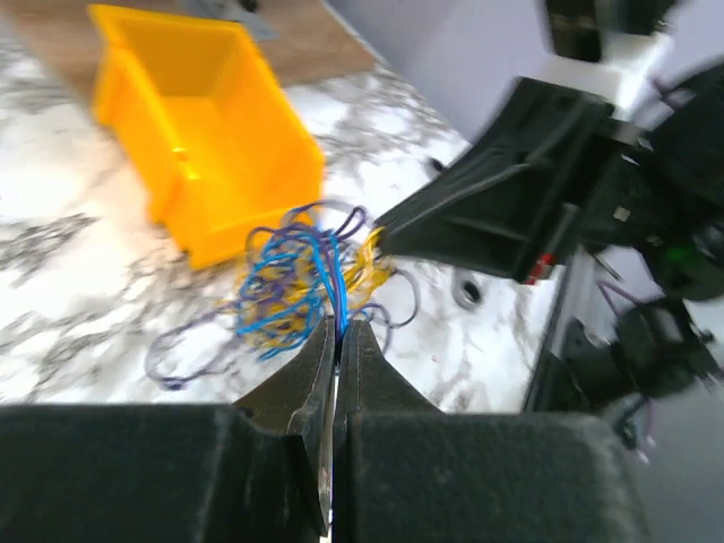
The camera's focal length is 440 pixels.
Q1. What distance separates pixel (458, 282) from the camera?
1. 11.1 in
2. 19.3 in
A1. 2

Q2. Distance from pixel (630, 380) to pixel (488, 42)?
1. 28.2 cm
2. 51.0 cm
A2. 2

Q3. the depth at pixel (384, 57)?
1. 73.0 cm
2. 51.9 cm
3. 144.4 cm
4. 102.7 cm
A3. 1

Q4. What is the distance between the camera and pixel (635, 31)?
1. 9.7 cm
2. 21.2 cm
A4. 2

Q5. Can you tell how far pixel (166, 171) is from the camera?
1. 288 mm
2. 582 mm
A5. 1

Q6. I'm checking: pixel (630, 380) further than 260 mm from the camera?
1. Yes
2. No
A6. 1

